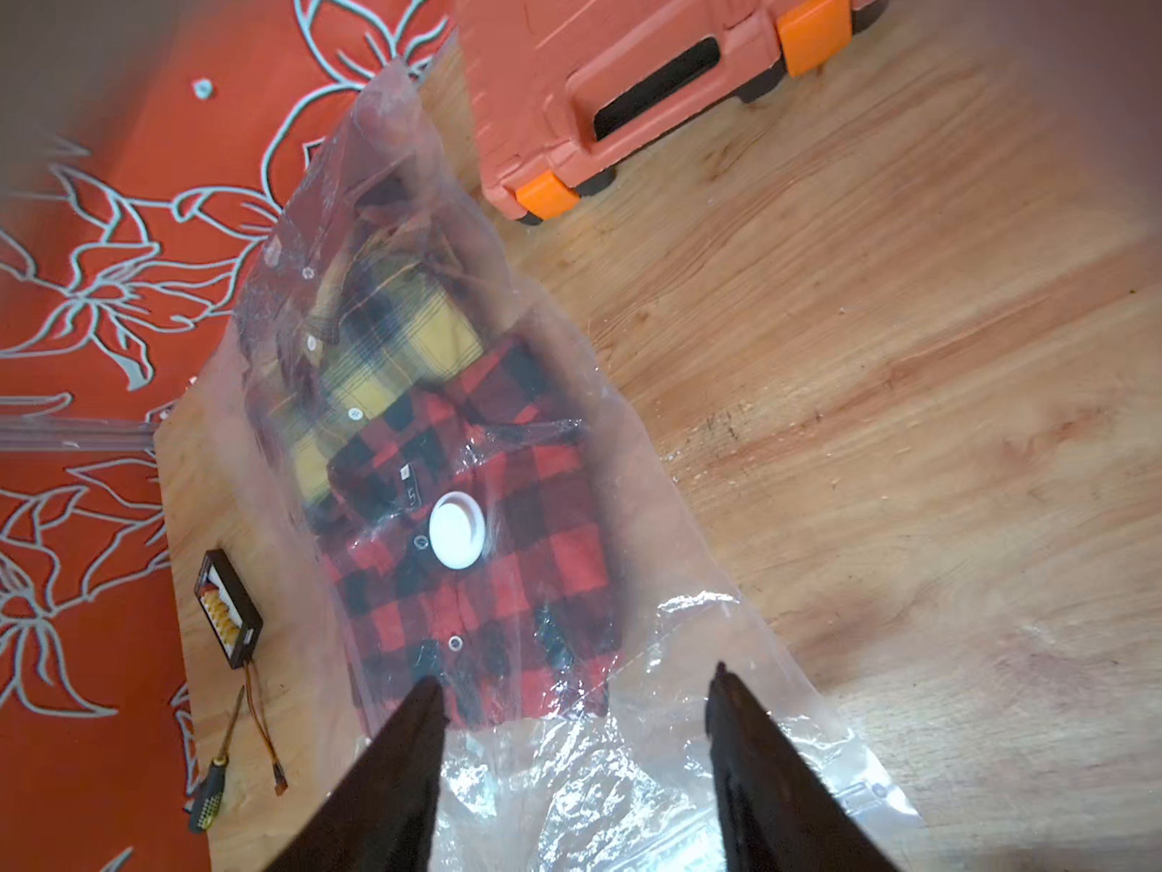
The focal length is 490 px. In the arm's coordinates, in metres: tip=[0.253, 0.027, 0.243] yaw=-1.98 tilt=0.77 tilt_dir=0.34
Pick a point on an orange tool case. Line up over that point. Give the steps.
Orange tool case: pixel (647, 91)
Where the gripper would land: (796, 545)
Error right in the image ~ -0.079 m
Error up in the image ~ 0.274 m
Image right, in the arm's axes = (cos(yaw), sin(yaw)) = (cos(-1.98), sin(-1.98)) = (-0.398, -0.917)
Image up, in the arm's axes = (-sin(yaw), cos(yaw)) = (0.917, -0.398)
Move = error right * image right + error up * image up = -0.079 * (-0.398, -0.917) + 0.274 * (0.917, -0.398) = (0.283, -0.037) m
New position = tip + move = (0.253, 0.027) + (0.283, -0.037) = (0.536, -0.010) m
Distance to move = sqrt(0.283**2 + (-0.037)**2) = 0.285 m
Lined up to begin with (within 0.02 m)? 0.285 >= 0.02, so no
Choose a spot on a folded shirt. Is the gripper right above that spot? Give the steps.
Folded shirt: pixel (497, 604)
Where the gripper would land: (796, 545)
Error right in the image ~ -0.195 m
Error up in the image ~ -0.052 m
Image right, in the arm's axes = (cos(yaw), sin(yaw)) = (cos(-1.98), sin(-1.98)) = (-0.398, -0.917)
Image up, in the arm's axes = (-sin(yaw), cos(yaw)) = (0.917, -0.398)
Move = error right * image right + error up * image up = -0.195 * (-0.398, -0.917) + (-0.052) * (0.917, -0.398) = (0.030, 0.200) m
New position = tip + move = (0.253, 0.027) + (0.030, 0.200) = (0.283, 0.227) m
Distance to move = sqrt(0.030**2 + 0.200**2) = 0.202 m
Lined up (within 0.02 m)? 0.202 >= 0.02, so no
